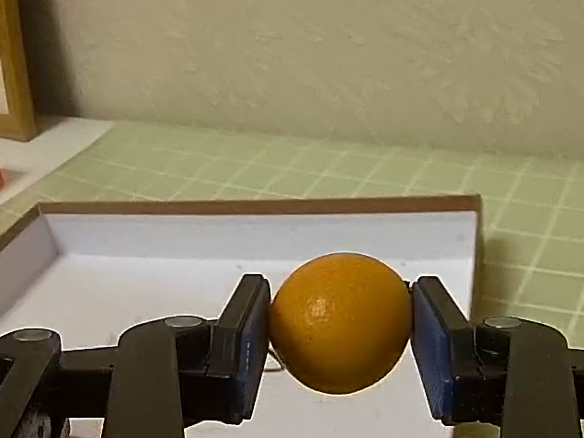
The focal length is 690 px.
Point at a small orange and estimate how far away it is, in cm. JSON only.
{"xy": [339, 316], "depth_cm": 12.4}
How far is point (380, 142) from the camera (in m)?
0.607
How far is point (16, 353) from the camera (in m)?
0.083
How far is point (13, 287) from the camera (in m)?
0.436
